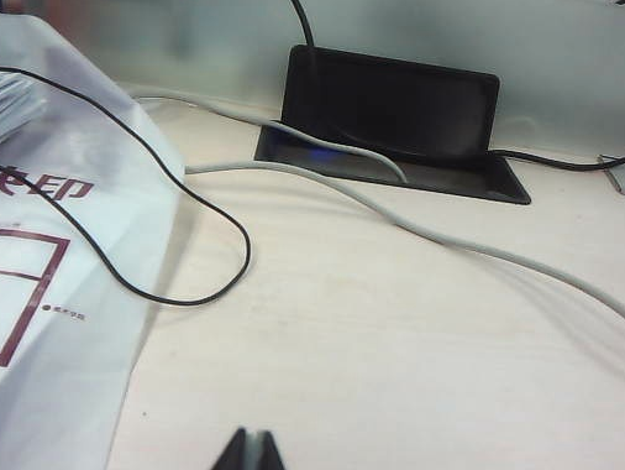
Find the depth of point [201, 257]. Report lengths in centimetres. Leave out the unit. 38.1
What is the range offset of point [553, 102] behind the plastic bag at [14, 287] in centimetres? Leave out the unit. 33.7
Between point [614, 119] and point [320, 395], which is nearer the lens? point [320, 395]
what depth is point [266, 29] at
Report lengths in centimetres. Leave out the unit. 59.3
